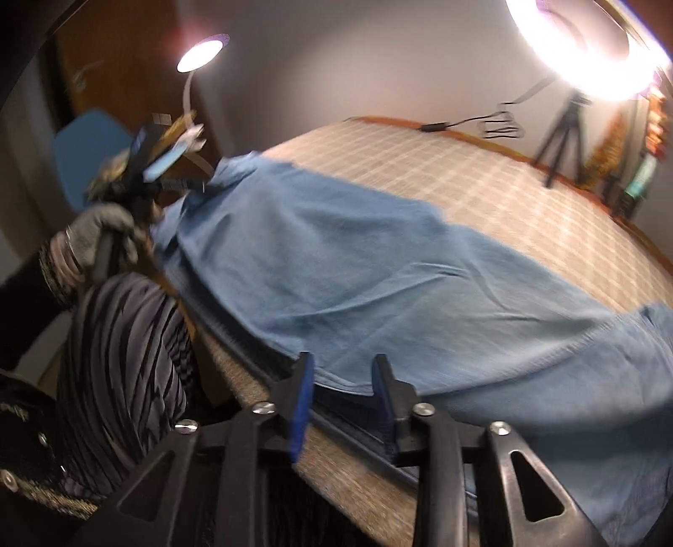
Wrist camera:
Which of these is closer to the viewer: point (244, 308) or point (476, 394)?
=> point (476, 394)
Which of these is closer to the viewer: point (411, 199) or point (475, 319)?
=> point (475, 319)
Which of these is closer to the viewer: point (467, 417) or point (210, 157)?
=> point (467, 417)
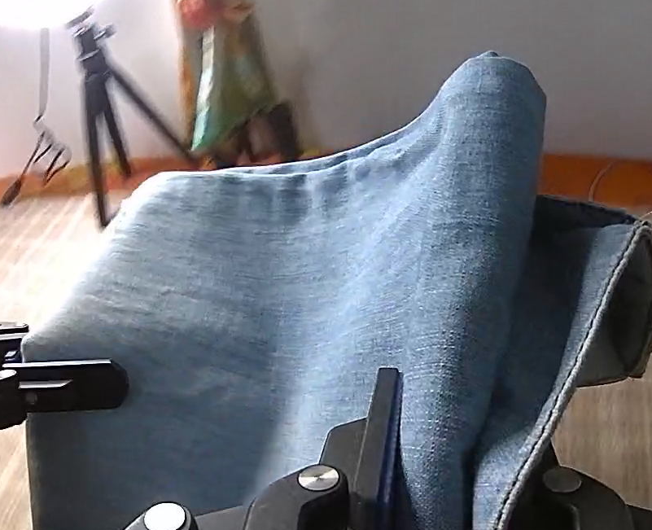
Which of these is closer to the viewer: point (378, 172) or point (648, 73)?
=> point (378, 172)
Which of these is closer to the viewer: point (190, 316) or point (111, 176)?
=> point (190, 316)
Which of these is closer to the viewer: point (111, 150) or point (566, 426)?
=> point (566, 426)
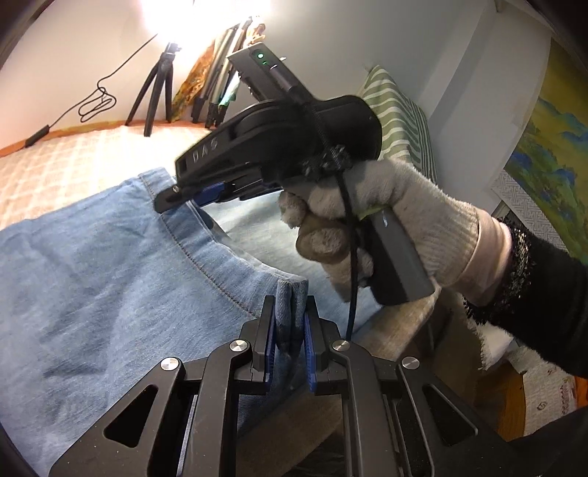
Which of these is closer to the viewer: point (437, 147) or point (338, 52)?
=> point (338, 52)
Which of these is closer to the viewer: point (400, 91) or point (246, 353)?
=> point (246, 353)
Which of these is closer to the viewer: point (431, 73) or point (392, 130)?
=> point (392, 130)
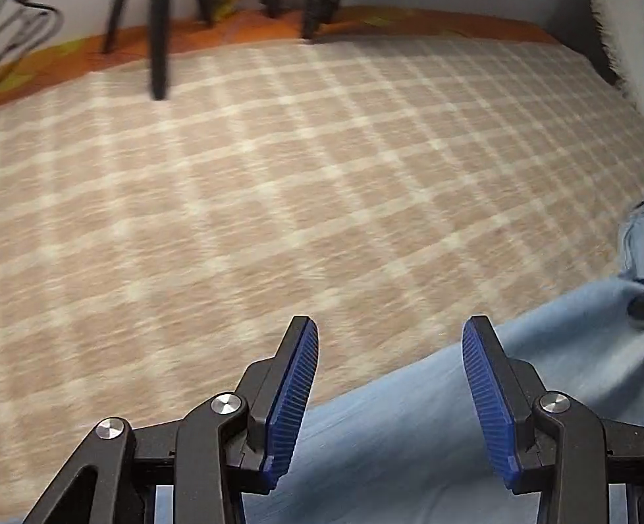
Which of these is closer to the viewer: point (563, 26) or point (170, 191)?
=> point (170, 191)
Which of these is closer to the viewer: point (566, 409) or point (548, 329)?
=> point (566, 409)
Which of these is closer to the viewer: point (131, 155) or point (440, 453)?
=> point (440, 453)
